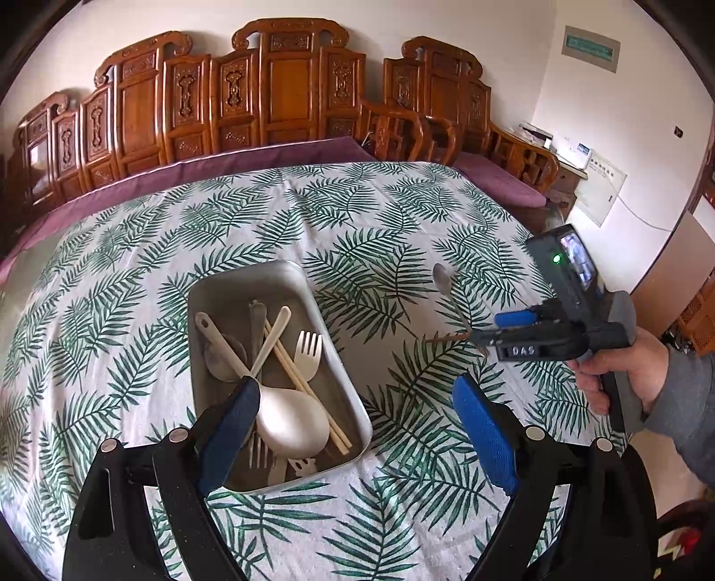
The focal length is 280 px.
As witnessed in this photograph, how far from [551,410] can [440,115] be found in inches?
58.35

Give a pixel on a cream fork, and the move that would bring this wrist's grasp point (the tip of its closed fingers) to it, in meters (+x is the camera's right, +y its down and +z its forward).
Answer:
[309,351], offset (-0.046, 0.010, 0.128)

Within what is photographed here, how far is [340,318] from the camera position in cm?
30.8

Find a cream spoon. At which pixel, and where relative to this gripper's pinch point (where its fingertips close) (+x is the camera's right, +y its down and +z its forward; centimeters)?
(286,418), offset (-5.2, 4.9, 5.6)

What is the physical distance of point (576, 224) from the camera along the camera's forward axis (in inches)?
53.59

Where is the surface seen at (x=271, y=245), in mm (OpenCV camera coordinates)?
(-126, -86, 381)

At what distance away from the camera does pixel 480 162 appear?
117.2 cm

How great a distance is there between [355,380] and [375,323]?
7.5 centimetres

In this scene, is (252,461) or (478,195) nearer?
(252,461)

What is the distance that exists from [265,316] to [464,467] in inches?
10.04

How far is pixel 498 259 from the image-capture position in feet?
1.41

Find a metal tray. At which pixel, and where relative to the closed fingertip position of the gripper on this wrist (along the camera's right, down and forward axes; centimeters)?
(337, 396), offset (-1.8, 5.1, 11.5)

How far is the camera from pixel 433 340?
0.30 m

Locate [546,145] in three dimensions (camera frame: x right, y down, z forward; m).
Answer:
(1.239, -1.039, 1.252)

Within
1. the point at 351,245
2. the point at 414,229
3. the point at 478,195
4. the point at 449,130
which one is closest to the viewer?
the point at 351,245

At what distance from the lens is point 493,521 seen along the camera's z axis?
6.68 inches

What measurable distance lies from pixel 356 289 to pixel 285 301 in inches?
3.54

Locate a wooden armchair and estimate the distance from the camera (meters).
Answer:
(491,148), 1.301 meters

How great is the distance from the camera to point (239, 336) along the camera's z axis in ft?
0.89

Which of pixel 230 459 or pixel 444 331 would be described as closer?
pixel 230 459

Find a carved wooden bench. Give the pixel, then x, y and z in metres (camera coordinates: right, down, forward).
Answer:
[267,98], at (-0.386, -0.889, 0.897)

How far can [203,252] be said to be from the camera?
35.5cm
